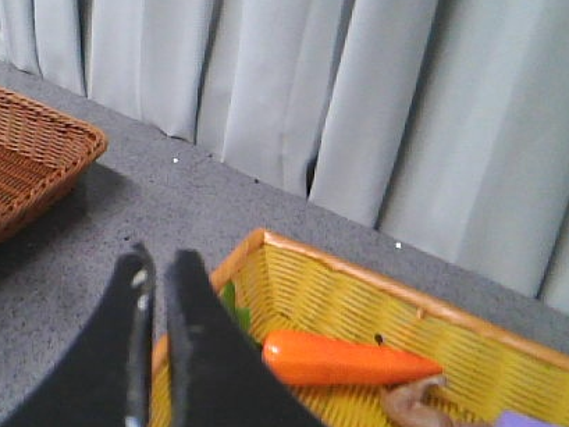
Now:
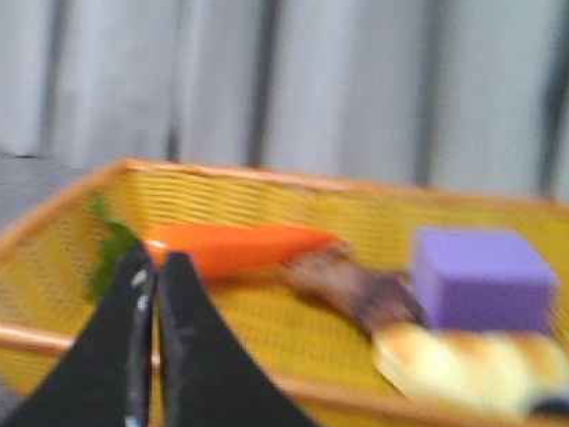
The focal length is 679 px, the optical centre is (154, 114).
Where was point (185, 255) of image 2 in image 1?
on the gripper
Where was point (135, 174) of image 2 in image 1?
[267, 249]
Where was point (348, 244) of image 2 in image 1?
[446, 368]
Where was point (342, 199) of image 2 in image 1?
[451, 327]
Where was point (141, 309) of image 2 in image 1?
on the gripper
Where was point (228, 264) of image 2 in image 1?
[334, 375]
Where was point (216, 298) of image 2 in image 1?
[318, 400]
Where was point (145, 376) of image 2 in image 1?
on the gripper
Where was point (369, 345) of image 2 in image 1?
out of view
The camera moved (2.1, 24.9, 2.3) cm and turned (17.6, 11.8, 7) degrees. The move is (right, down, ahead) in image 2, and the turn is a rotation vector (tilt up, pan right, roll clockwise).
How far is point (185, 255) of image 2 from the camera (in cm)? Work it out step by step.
Same point in image 1: it moves with the camera, so can't triangulate
Depth ≈ 10.7 cm
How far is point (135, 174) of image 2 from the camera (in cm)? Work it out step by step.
Same point in image 1: (267, 249)
Lens distortion: small
Without the rotation = (267, 249) rotated by (-17.6, -11.8, -7) degrees = (161, 475)
Parallax in y = 475 − 174 = 301 px
Pixels from centre = 475 − 114 = 361 px
Depth = (focal length × move down − pixels from centre × move ahead) / parallax = (679 × 24.9 − 361 × 2.3) / 301 = (16907.1 − 830.3) / 301 = 16076.8 / 301 = 53.4 cm
